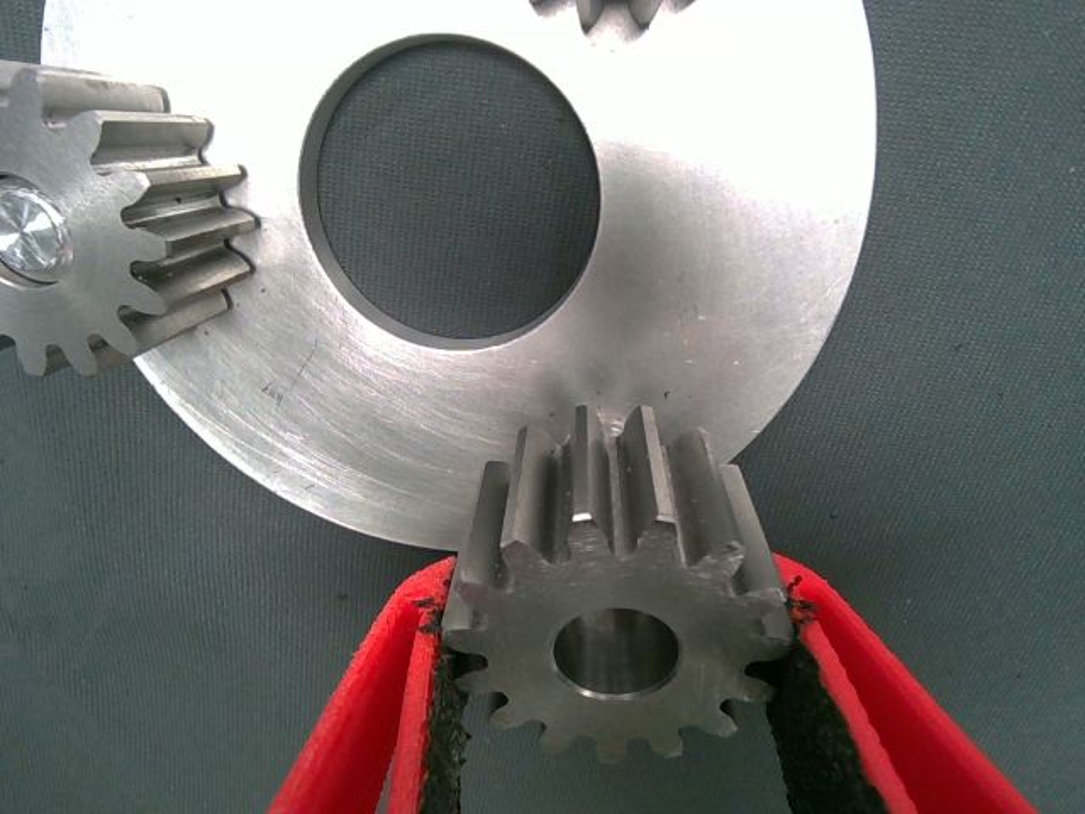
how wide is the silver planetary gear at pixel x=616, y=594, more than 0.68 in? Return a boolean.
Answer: true
